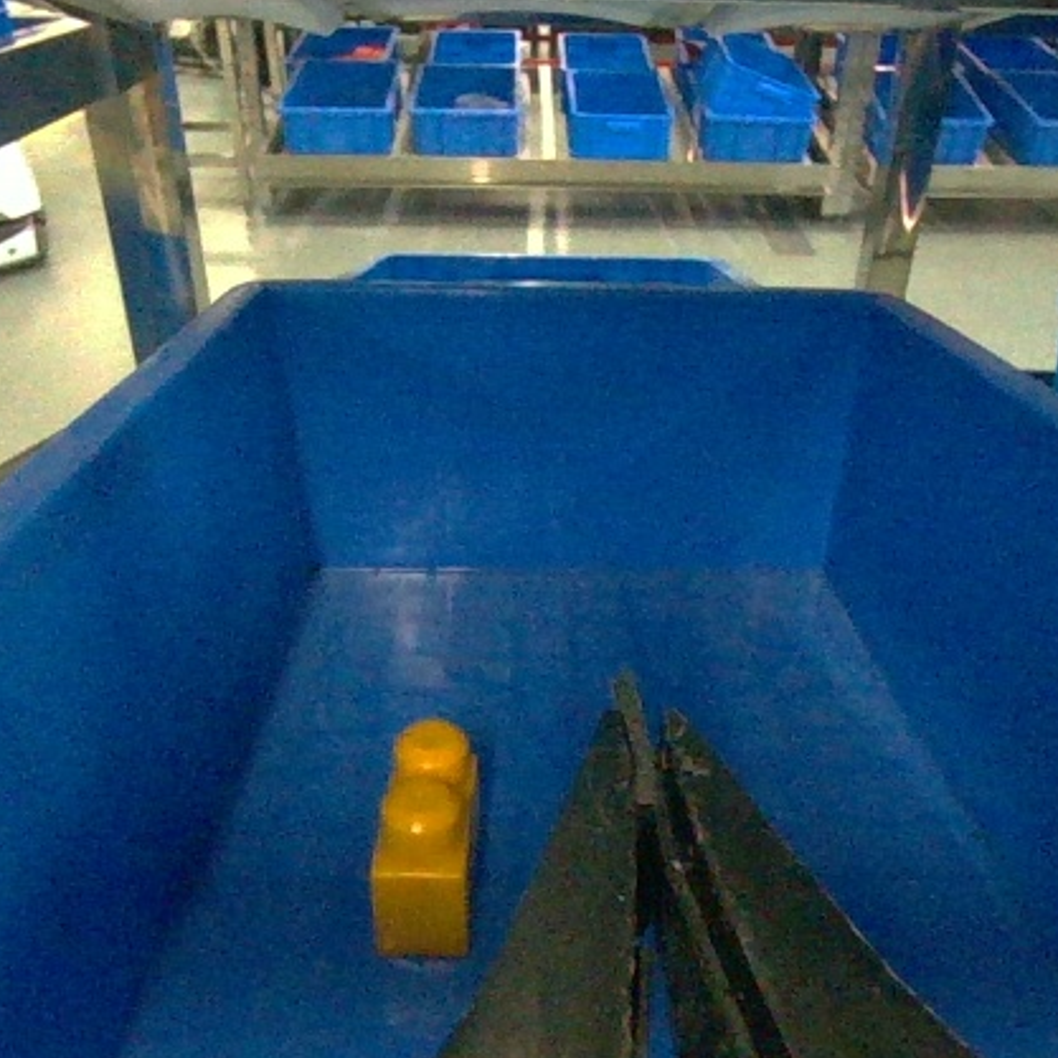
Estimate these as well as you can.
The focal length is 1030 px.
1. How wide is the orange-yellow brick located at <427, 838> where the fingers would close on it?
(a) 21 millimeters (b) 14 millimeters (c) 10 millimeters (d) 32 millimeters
(d)
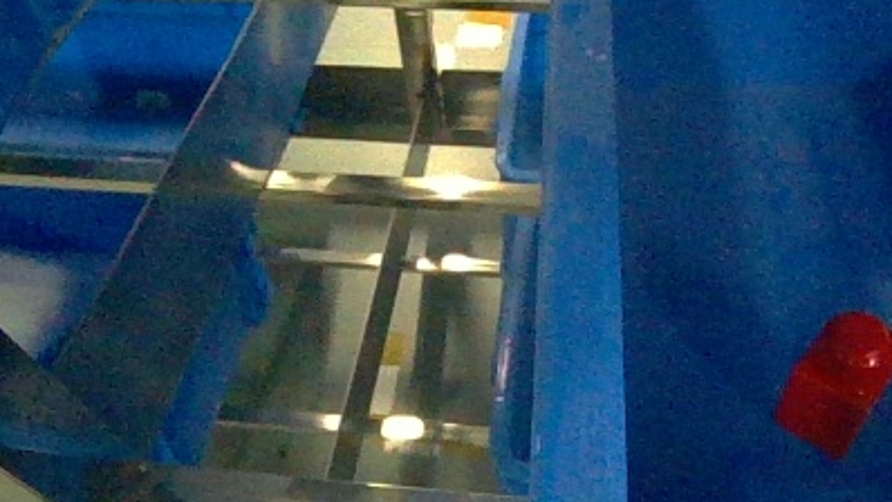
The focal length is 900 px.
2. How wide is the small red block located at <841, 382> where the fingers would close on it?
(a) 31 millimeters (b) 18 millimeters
(a)
